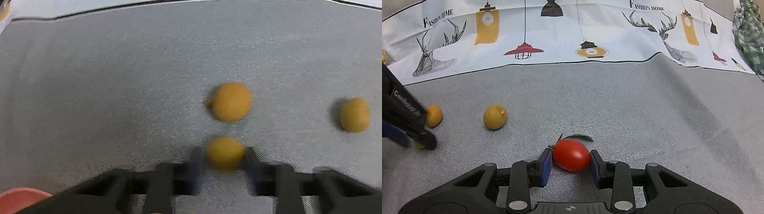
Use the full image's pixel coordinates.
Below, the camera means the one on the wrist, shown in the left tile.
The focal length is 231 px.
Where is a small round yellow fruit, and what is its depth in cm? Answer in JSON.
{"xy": [225, 152], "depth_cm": 13.2}
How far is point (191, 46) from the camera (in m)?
0.20
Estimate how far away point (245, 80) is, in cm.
18.7
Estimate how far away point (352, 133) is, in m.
0.17
